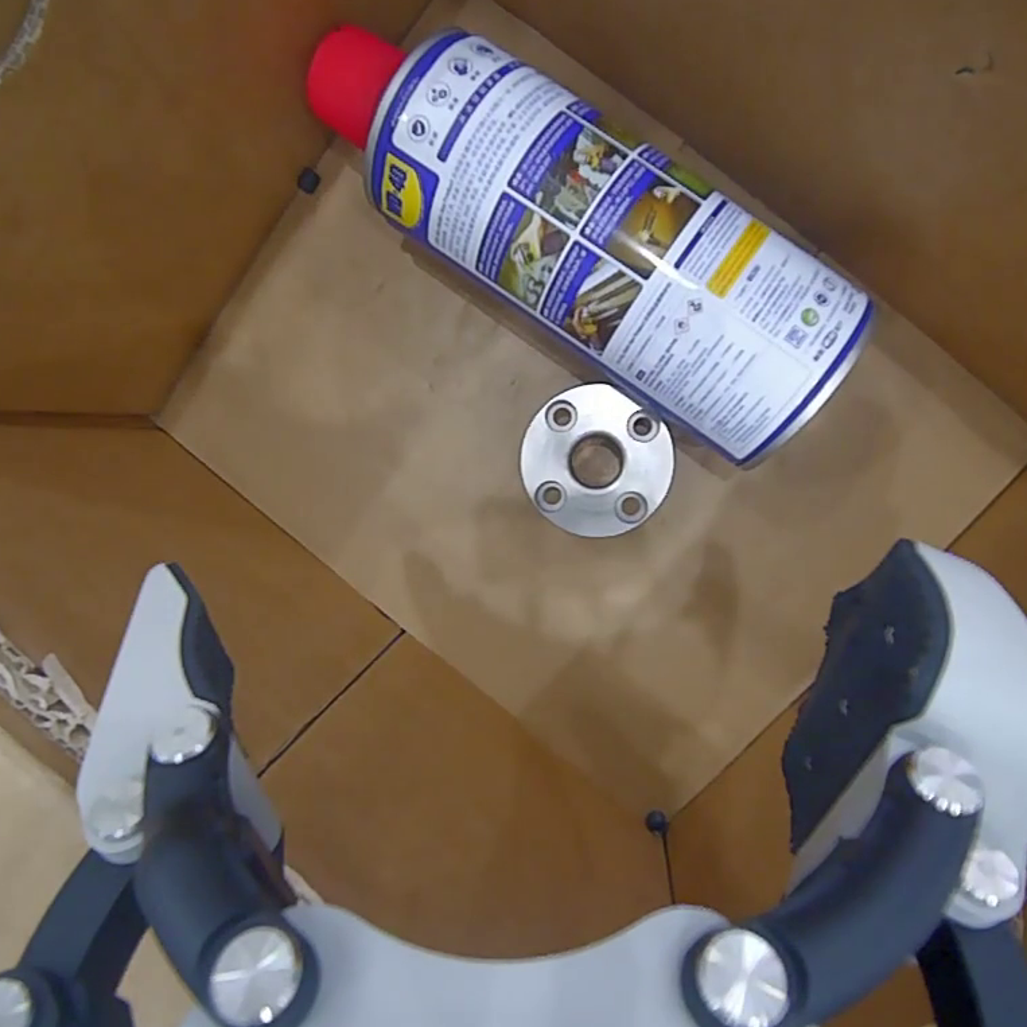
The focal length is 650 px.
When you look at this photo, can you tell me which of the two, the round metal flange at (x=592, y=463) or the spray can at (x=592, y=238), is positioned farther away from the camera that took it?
the round metal flange
